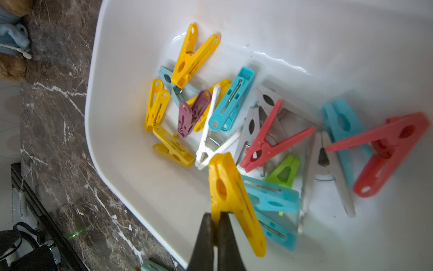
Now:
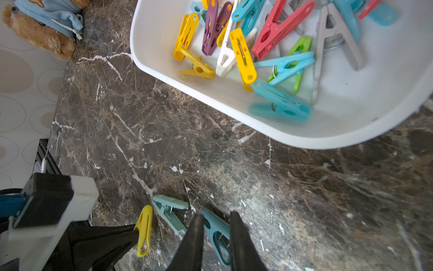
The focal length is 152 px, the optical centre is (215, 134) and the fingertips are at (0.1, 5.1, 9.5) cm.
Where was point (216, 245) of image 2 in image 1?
out of view
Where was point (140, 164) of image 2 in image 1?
[124, 224]
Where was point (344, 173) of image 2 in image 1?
out of view
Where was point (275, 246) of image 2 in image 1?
out of view
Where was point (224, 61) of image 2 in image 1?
[203, 159]
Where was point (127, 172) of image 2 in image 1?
[112, 227]
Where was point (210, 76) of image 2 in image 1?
[189, 166]
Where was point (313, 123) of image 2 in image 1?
[298, 249]
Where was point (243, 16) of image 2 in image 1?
[223, 124]
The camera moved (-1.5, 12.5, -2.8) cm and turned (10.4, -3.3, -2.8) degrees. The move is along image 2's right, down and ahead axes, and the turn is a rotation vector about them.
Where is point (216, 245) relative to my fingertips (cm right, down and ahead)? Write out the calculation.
Match in image 1: out of view, so can't triangulate
Depth by eye ≈ 16.5 cm
Right of the camera ≈ 0.1 cm
Down from the camera ≈ 11.2 cm
Offset = (right, down, depth) − fingertips = (0.1, 11.2, 16.5) − (0.1, 5.1, 9.5) = (0.0, 6.1, 7.0) cm
Would the fingertips close on that exact spot? no
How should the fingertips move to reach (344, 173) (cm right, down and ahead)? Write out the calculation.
Match in image 1: out of view, so can't triangulate
Depth by eye ≈ 12.7 cm
Right of the camera ≈ 10.8 cm
Down from the camera ≈ 3.0 cm
Offset = (right, down, depth) − fingertips = (10.8, 3.0, 12.7) − (0.1, 5.1, 9.5) = (10.7, -2.1, 3.2) cm
Would the fingertips close on that exact spot? no
